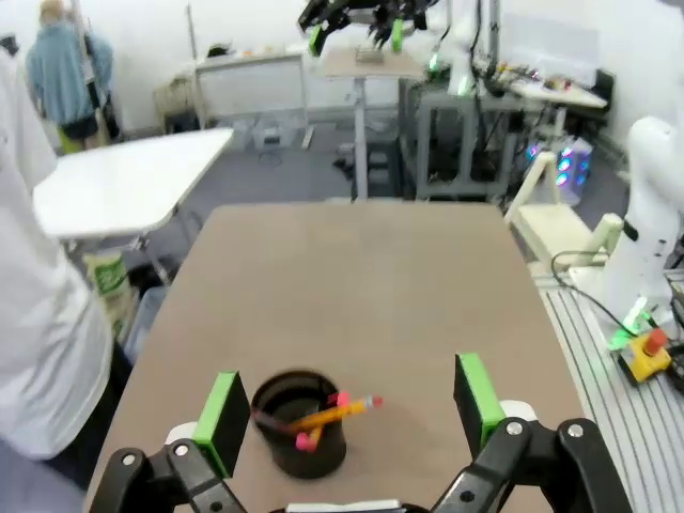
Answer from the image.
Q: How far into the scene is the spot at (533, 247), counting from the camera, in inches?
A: 41.3 in or so.
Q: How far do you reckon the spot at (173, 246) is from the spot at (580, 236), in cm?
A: My estimate is 218.1 cm.
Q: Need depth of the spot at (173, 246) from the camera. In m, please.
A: It's 2.273 m away.
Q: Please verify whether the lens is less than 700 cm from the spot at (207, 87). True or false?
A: True.
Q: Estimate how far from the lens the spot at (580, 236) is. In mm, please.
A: Close to 1011 mm.
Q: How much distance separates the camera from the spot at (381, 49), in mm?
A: I'd say 2281 mm.
